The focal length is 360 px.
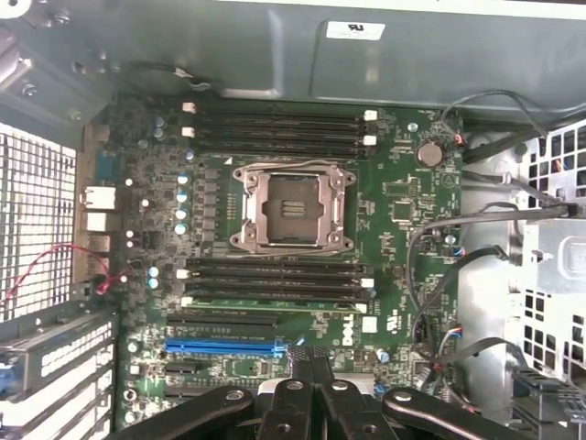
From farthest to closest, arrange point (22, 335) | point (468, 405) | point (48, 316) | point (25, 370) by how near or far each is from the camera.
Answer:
point (468, 405) → point (48, 316) → point (22, 335) → point (25, 370)

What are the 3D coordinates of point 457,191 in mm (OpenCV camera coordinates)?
(143, -29, 310)

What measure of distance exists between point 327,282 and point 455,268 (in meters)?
0.11

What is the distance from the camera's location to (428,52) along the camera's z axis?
219 mm

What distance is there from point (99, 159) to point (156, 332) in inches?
5.97

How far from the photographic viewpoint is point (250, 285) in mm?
304

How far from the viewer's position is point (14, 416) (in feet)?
0.64

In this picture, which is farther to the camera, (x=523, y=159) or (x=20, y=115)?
(x=523, y=159)

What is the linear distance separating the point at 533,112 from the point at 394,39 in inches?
6.86

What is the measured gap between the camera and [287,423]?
0.08 m

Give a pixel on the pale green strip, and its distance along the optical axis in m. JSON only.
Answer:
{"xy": [276, 301], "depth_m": 0.302}

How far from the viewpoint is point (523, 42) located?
20.0 cm

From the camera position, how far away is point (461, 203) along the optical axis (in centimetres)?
31.0

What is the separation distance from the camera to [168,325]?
0.30 meters

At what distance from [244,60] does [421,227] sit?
18.2 centimetres

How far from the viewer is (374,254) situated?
0.31 metres

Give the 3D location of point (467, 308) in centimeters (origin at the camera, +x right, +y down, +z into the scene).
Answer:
(15.9, 7.6, 32.5)

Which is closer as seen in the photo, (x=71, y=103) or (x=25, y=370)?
(x=25, y=370)
